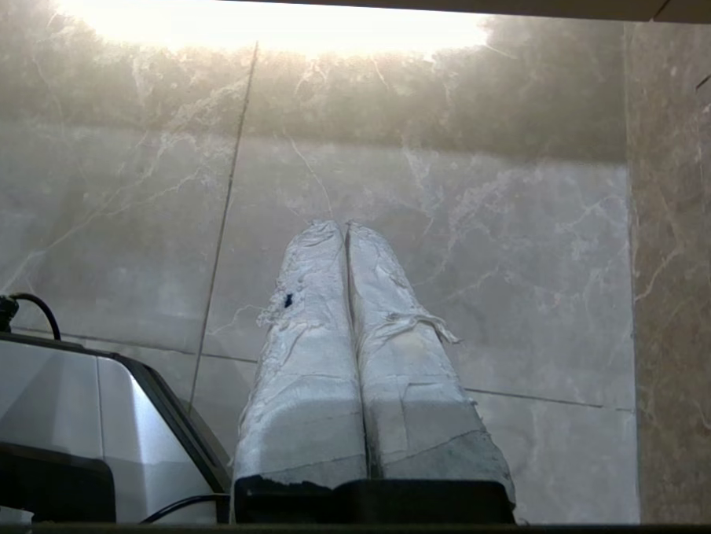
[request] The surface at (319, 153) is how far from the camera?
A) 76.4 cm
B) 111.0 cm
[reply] A
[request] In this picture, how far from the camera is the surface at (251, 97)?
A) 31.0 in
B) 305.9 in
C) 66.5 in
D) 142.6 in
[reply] A
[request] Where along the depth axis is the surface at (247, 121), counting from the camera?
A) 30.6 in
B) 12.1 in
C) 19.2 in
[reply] A
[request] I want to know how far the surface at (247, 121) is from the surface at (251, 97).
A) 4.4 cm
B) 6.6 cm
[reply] A
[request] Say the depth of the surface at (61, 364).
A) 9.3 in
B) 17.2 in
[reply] B
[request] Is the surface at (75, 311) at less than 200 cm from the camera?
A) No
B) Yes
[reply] B
